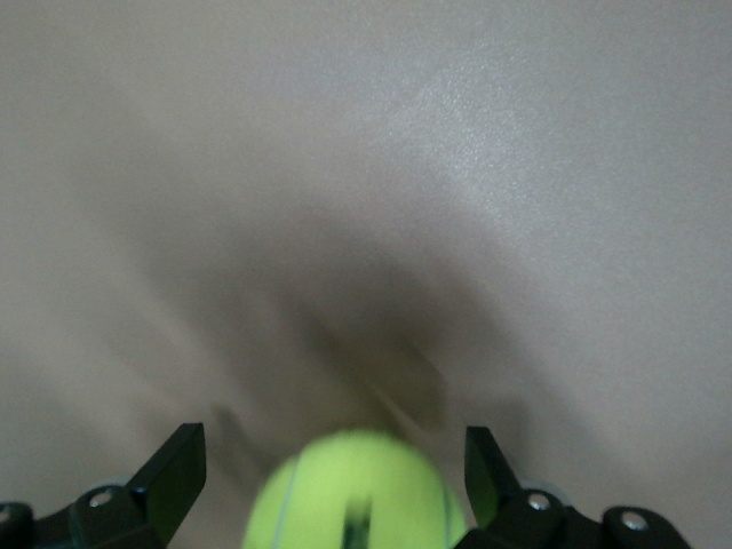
how far apart the ball at (x=355, y=498) and pixel (x=39, y=424)
Reply in plain English.
=> Just about 13.6 cm.
Which is further off, pixel (x=90, y=37) or the ball at (x=355, y=498)? Reply in plain English.
=> Pixel (x=90, y=37) is the more distant one.
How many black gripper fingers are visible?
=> There are two black gripper fingers.
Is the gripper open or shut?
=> The gripper is open, with its fingers apart.
If I'm looking through this camera, how far away is pixel (x=389, y=32)? Reply in plain English.
=> Around 13.7 cm.
I'd like to know the distance between pixel (x=240, y=331) and pixel (x=389, y=32). Reply in plain English.
=> The distance is about 11.0 cm.
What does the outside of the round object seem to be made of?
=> Fuzzy felt
